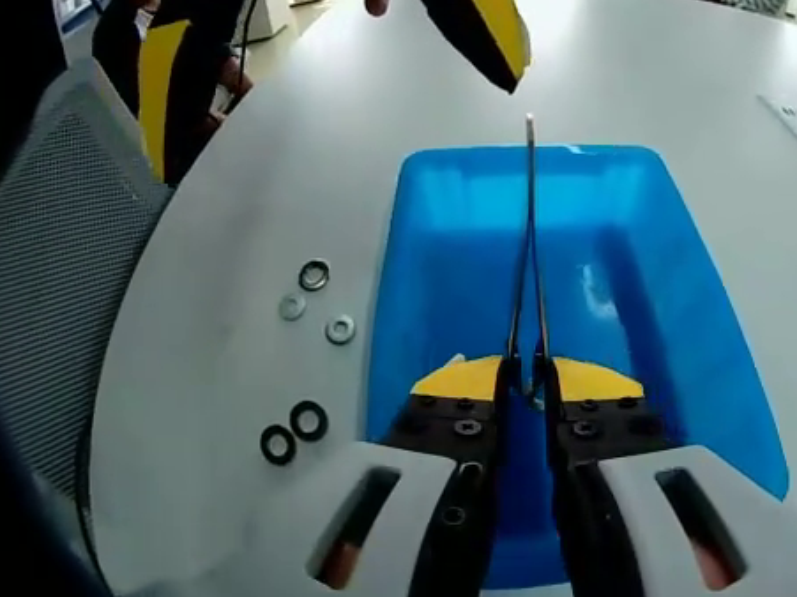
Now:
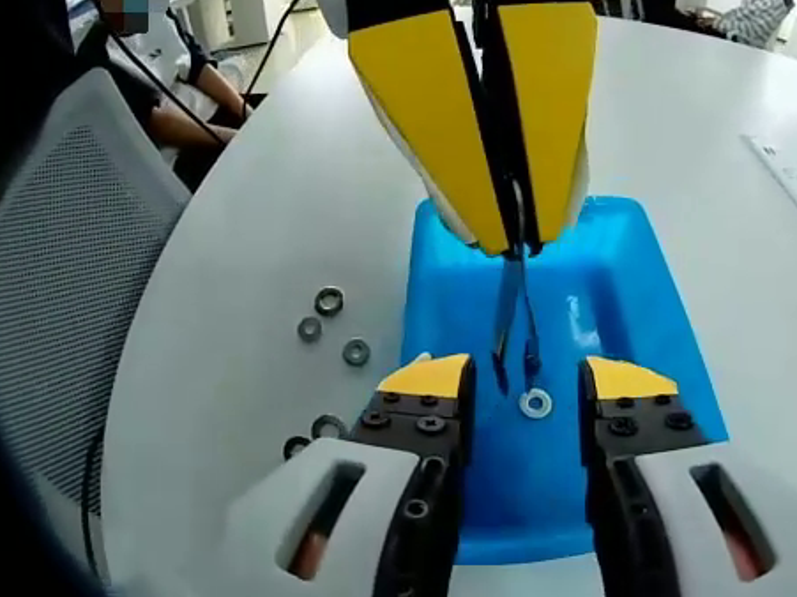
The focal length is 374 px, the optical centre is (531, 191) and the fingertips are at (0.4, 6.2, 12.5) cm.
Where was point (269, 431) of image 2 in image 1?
[249, 420]
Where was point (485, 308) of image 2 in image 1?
[484, 277]
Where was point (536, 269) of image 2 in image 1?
[541, 231]
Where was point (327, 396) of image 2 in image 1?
[309, 379]
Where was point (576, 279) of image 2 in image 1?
[587, 242]
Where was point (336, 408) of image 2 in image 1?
[318, 393]
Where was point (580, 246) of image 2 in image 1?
[590, 202]
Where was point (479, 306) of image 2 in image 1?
[478, 276]
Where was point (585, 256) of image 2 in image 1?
[596, 215]
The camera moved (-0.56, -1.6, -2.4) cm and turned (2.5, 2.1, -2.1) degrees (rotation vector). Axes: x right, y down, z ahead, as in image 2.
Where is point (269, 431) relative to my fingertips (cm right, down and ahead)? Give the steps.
Same point in image 1: (249, 420)
Lens distortion: too large to triangulate
Estimated depth ~ 12.3 cm
Right of the camera ~ -13.1 cm
Down from the camera ~ 12.0 cm
Offset = (right, down, depth) - fingertips = (-13.1, 12.0, 12.3) - (0.4, 6.2, 12.5) = (-13.5, 5.8, -0.2) cm
Would closing now pinch that exact spot? no
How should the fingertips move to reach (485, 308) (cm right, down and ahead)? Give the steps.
Same point in image 1: (484, 277)
Lens distortion: small
Without the rotation = (484, 277) rotated by (-2.5, -2.1, 2.1) degrees = (466, 293)
Parallax in x = 466 - 485 = -19 px
Pixels from centre = 466 - 531 = -65 px
Depth = (focal length * move right - pixels from centre * move ahead) / parallax = (374 * (-0.56) - (-65) * (-2.4)) / (-19) = (-209.44 - 156) / (-19) = -365.44 / (-19) = 19.2 cm
Right of the camera ~ -2.5 cm
Down from the camera ~ 6.2 cm
Offset = (right, down, depth) - fingertips = (-2.5, 6.2, 19.2) - (0.4, 6.2, 12.5) = (-2.9, 0.0, 6.7) cm
Would closing now pinch that exact spot? no
